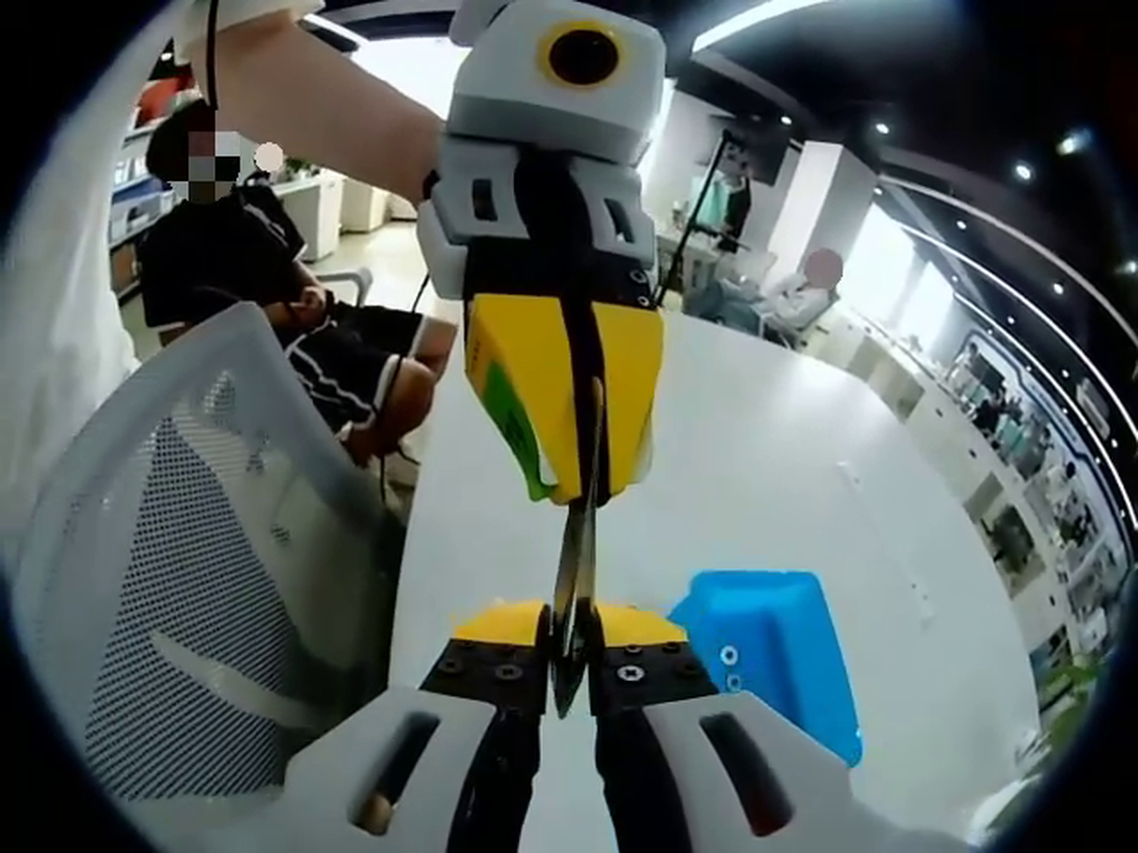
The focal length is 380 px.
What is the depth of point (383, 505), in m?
0.339
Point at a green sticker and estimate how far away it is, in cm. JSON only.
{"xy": [504, 407], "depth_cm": 8.0}
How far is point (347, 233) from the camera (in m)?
3.056
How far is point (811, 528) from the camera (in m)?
0.354
